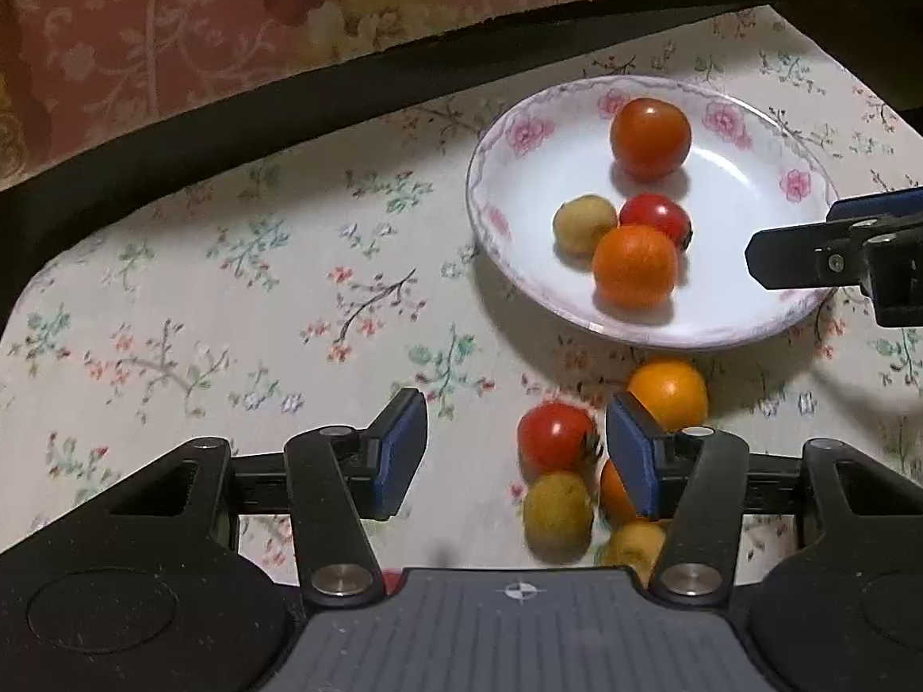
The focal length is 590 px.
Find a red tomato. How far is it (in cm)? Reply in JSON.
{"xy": [647, 208], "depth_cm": 25.8}
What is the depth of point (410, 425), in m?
0.132
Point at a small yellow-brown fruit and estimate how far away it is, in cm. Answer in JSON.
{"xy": [590, 216], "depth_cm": 26.0}
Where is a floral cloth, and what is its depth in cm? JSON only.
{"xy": [264, 305], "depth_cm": 26.3}
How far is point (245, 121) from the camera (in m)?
0.306
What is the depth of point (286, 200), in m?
0.310
